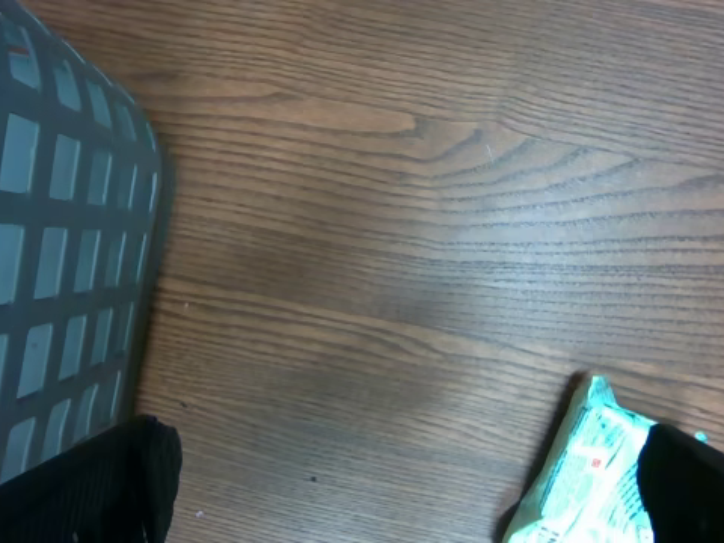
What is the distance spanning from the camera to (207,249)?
30.4cm

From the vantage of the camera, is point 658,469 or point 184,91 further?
point 184,91

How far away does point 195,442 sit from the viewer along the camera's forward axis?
30.8 cm

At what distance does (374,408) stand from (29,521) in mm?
240

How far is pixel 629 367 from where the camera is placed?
10.96 inches

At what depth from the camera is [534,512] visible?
0.268 metres

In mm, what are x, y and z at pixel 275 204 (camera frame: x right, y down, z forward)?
(-51, -40, 299)

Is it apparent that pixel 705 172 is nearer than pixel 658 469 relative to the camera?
No

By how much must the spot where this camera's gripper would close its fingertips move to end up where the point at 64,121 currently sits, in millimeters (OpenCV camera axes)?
(-111, -87, 85)

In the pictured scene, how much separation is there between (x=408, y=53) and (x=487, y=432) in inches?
9.08

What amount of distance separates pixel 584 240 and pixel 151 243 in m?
0.246

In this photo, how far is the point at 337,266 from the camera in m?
0.296

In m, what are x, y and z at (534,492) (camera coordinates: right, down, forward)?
(0.100, 0.128, 0.274)

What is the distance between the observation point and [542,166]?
28.1 cm

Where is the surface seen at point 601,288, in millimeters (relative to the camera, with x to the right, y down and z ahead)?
(142, 10, 279)

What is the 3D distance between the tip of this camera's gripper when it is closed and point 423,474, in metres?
0.220

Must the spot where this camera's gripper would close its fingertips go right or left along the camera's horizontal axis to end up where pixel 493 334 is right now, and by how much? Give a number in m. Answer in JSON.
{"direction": "right", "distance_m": 0.072}

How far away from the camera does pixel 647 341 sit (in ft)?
0.908

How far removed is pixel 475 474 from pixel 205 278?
20.2 cm

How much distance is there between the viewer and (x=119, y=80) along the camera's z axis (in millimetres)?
307

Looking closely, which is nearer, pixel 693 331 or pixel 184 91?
pixel 693 331

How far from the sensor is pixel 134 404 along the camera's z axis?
0.311 metres

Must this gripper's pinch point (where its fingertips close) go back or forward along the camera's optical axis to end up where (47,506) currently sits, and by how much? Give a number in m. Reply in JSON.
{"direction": "back", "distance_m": 0.025}

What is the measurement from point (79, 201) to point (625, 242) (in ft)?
0.905

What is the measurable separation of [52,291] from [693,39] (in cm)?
34.9
